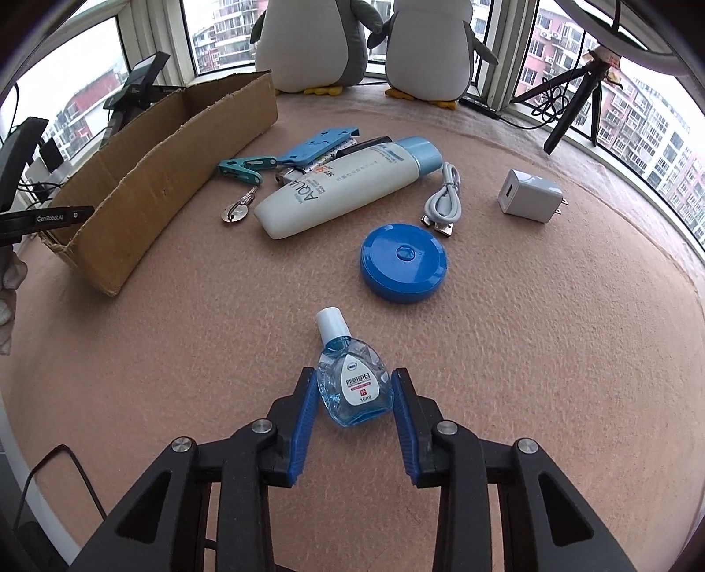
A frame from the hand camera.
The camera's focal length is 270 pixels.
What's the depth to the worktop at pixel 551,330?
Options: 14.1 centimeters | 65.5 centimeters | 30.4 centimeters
14.1 centimeters
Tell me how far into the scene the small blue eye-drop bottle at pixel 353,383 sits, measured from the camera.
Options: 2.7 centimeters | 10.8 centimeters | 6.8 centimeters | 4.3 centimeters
10.8 centimeters
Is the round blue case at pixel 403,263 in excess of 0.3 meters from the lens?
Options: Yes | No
No
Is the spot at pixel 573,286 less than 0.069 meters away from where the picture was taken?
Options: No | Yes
No
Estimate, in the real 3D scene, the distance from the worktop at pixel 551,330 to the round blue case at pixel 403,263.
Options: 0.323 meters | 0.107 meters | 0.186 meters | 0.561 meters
0.107 meters
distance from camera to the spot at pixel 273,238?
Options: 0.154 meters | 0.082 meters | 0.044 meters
0.154 meters
